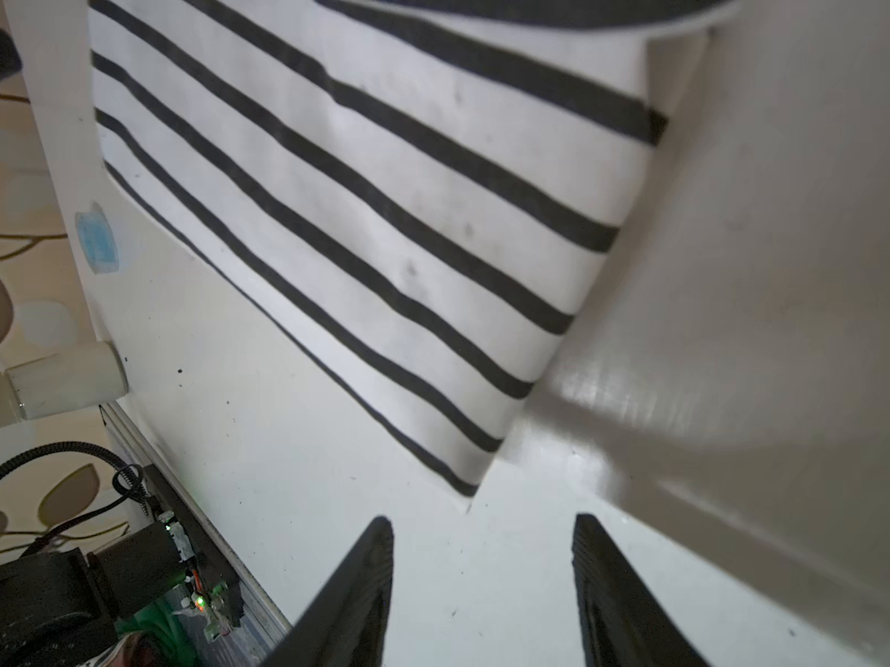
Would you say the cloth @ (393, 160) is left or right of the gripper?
left
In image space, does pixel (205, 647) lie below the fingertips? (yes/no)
yes
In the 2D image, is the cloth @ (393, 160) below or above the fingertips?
above
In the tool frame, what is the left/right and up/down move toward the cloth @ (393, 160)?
left by 0.7 inches, then up by 3.2 inches
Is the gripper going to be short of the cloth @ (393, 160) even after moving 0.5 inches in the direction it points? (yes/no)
yes
